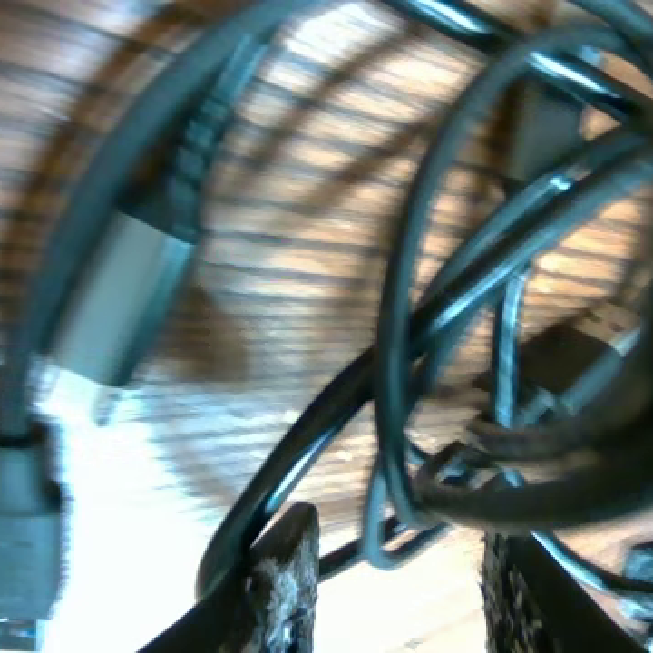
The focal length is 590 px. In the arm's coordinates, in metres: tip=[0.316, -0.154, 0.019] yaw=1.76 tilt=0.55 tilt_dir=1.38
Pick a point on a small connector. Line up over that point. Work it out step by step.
Small connector: pixel (11, 528)
Where the gripper would land: (398, 526)
Gap right in the image ~ -0.054 m
Gap up in the image ~ 0.004 m
Image right, in the arm's axes = (cos(yaw), sin(yaw)) = (cos(1.76), sin(1.76)) = (-0.188, 0.982)
Image up, in the arm's axes = (-sin(yaw), cos(yaw)) = (-0.982, -0.188)
Move = gap right * image right + gap up * image up = -0.054 * (-0.188, 0.982) + 0.004 * (-0.982, -0.188) = (0.006, -0.054) m
Target = tip + move = (0.316, -0.154) + (0.006, -0.054) = (0.322, -0.208) m
Length of the move = sqrt(0.006**2 + (-0.054)**2) = 0.054 m
Lined up already (within 0.02 m)? 0.054 >= 0.02, so no
